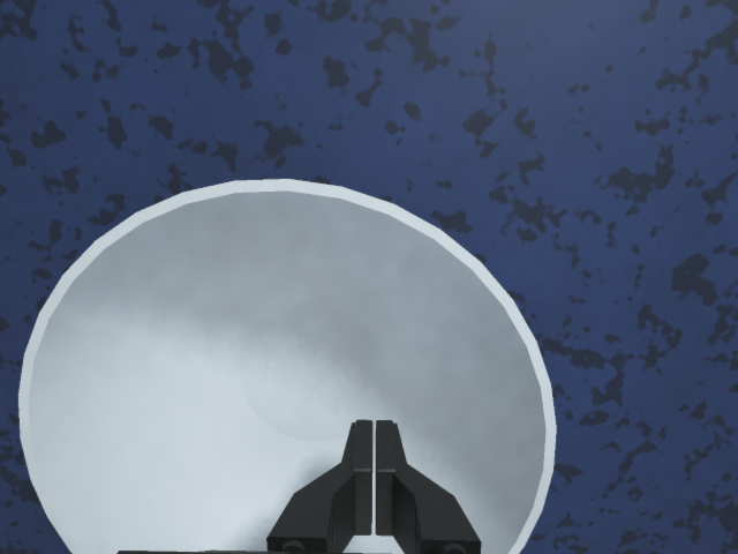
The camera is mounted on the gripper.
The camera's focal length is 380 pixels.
- For this image, determine the depth of the bowl at 273,372.
- approximately 163 mm
- Tell me if pixel 625,15 is nearer to the camera than 70 mm. Reply YES or NO.
- NO
- Estimate the camera's range to pixel 469,419.
- approximately 144 mm
- Calculate the distance from the bowl at 273,372 to pixel 469,419.
- approximately 83 mm
- Could you work out the distance between pixel 452,52 and pixel 260,278?
- approximately 113 mm
